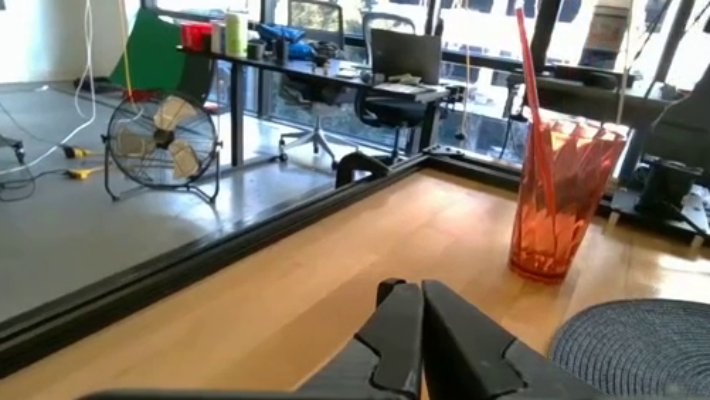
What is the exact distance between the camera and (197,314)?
14.56 inches

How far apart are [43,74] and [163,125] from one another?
2.221 m

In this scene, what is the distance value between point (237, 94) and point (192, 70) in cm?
44.2

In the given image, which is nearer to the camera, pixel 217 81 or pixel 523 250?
pixel 523 250

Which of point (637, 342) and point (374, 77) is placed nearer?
point (637, 342)

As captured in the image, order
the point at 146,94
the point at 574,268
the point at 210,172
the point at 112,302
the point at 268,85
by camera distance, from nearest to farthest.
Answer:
the point at 112,302
the point at 574,268
the point at 210,172
the point at 146,94
the point at 268,85

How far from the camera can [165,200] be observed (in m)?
2.212

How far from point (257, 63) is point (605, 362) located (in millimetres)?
2058

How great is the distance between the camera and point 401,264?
48.4 cm

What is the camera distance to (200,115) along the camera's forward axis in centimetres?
226.7

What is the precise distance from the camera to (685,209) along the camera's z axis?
632mm

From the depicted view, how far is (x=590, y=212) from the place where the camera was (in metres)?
0.445

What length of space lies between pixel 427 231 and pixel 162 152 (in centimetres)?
193.0

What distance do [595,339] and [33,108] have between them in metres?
3.891

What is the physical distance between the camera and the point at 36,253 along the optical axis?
1.681 m

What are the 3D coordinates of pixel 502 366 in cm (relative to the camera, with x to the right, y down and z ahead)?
(2.1, 2.4, 6.4)

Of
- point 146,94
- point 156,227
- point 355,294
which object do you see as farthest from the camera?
point 146,94

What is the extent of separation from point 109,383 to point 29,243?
179.6 cm

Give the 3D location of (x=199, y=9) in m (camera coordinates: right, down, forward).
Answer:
(-1.207, -1.475, 3.650)

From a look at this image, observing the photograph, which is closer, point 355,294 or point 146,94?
point 355,294

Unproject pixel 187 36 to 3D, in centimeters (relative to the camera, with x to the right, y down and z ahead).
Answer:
(-78.7, -77.0, 221.6)

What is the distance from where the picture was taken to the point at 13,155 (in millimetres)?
2529

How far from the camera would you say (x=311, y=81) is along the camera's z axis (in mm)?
2126
